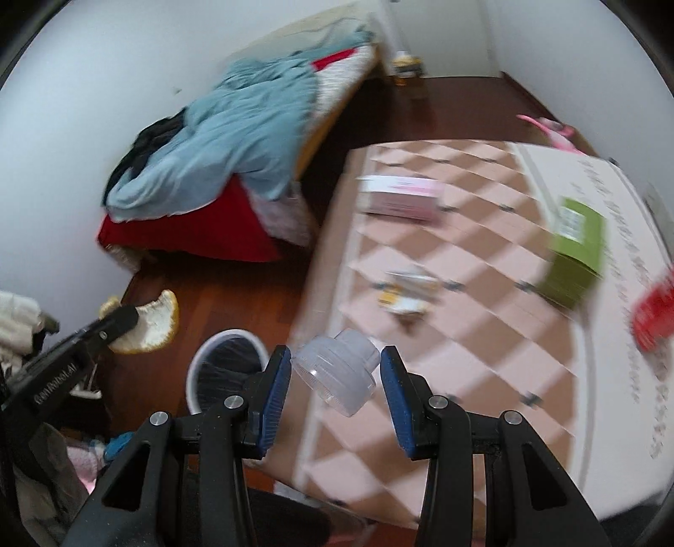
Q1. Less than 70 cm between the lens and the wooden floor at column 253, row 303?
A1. No

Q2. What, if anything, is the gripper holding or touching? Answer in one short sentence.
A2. The gripper has a clear, translucent plastic-looking object between its blue-tipped fingers.

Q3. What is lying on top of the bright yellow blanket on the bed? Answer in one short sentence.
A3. There is no bright yellow blanket on the bed; the blanket there is light blue.

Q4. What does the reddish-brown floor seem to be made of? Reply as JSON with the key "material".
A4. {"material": "wood"}

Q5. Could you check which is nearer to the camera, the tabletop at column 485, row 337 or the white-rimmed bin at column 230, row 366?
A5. The tabletop

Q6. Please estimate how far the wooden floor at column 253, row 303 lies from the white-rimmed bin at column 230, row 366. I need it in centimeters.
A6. ~36.8 cm

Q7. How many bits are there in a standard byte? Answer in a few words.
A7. Eight bits

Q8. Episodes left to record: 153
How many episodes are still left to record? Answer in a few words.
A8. 153 episodes

